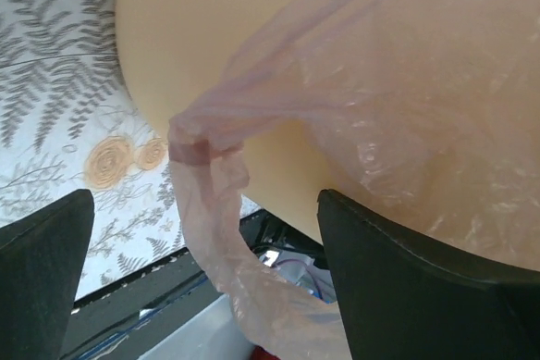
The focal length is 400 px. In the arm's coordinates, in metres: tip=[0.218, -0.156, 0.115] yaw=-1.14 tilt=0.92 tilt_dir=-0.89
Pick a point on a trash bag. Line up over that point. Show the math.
Trash bag: at (430, 61)
Spot straight below the gripper: (206, 192)
Offset right in the image ≈ 0.032 m
Offset up in the image ≈ 0.058 m
Image right, in the arm's axes = (cos(yaw), sin(yaw)) = (cos(-1.14), sin(-1.14)) = (0.418, -0.909)
Image up, in the arm's axes = (-sin(yaw), cos(yaw)) = (0.909, 0.418)
Move = offset right × image right + offset up × image up = 0.032 × (0.418, -0.909) + 0.058 × (0.909, 0.418) = (0.066, -0.005) m
Goal = tip + move = (0.218, -0.156) + (0.066, -0.005) = (0.284, -0.161) m
Distance to move = √(0.066² + (-0.005)²) = 0.066 m
Lined up to begin with (within 0.02 m)? 0.066 ≥ 0.02, so no
